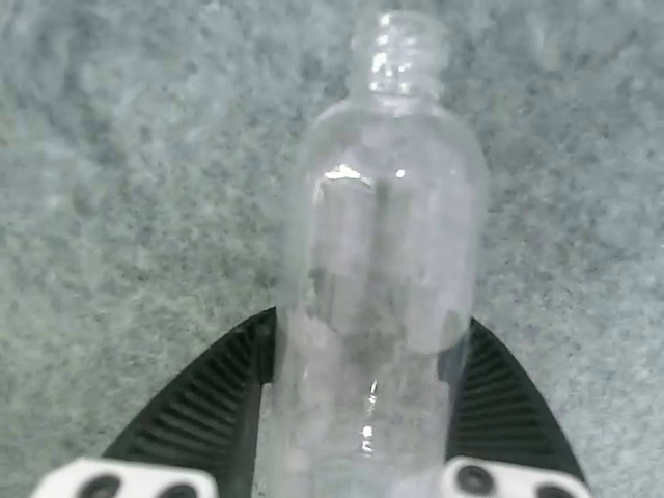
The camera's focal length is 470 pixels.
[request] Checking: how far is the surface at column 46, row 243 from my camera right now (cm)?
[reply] Approx. 12.2 centimeters.
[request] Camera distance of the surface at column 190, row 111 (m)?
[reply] Approx. 0.116 meters.
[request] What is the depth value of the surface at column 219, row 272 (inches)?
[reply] Approx. 5.1 inches.
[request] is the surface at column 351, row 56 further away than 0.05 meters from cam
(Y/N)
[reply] Y.
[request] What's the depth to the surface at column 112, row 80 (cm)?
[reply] Approx. 11.2 centimeters.
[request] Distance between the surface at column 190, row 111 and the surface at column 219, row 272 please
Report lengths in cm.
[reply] Approx. 4.3 centimeters.
